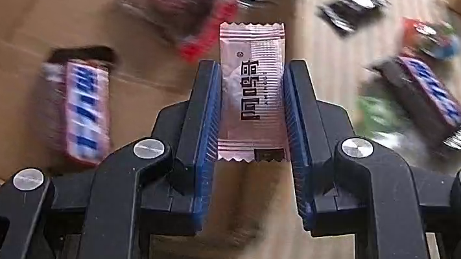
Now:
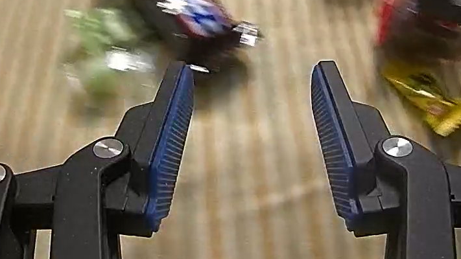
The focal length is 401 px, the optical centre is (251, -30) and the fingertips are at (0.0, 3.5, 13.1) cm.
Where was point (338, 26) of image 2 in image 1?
out of view
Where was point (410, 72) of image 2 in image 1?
out of view
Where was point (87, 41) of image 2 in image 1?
[366, 121]
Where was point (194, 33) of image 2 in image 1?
[449, 124]
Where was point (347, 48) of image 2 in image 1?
out of view
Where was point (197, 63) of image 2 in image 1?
[441, 146]
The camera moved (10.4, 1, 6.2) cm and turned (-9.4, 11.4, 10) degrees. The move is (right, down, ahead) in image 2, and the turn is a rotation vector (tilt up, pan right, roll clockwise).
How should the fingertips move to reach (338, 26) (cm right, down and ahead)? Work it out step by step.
In image 1: out of view, so can't triangulate
Depth by eye ≈ 20.1 cm
Right of the camera = (x − centre x) × depth ÷ focal length = (338 − 251) × 20.1 ÷ 401 = 4.4 cm
Down from the camera = (y − centre y) × depth ÷ focal length = (26 − (-30)) × 20.1 ÷ 401 = 2.8 cm
From the fingertips = (right, down, depth) − fingertips = (4.4, 2.8, 20.1) − (0.0, 3.5, 13.1) = (4.4, -0.7, 7.0) cm
Would closing now pinch that exact spot? no
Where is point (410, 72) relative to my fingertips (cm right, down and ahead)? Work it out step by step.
In image 1: out of view, so can't triangulate
Depth by eye ≈ 18.5 cm
Right of the camera ≈ 8.0 cm
Down from the camera ≈ 5.1 cm
From the fingertips = (right, down, depth) − fingertips = (8.0, 5.1, 18.5) − (0.0, 3.5, 13.1) = (8.0, 1.6, 5.4) cm
Would closing now pinch that exact spot? no
